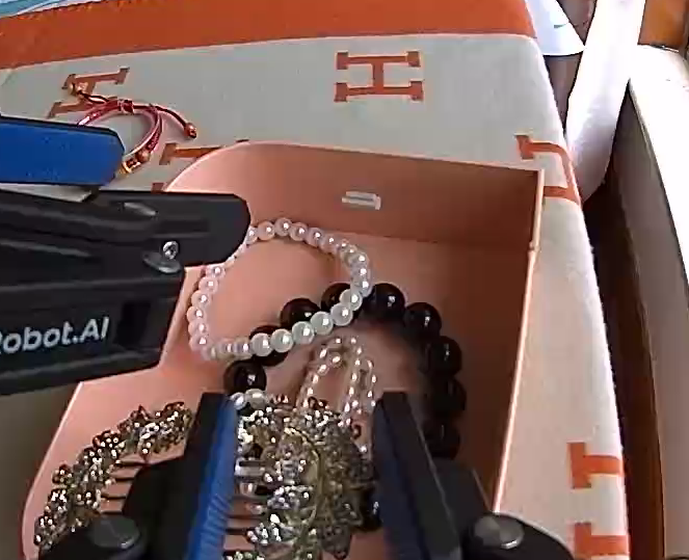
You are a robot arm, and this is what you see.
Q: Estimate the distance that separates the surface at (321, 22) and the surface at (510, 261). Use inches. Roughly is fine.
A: 8 in
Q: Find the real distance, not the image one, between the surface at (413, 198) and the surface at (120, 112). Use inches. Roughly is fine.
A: 8 in
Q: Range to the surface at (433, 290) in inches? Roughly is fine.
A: 9 in
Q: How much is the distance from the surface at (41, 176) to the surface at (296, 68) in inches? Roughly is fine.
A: 8 in
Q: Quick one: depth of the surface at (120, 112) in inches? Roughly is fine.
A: 13 in
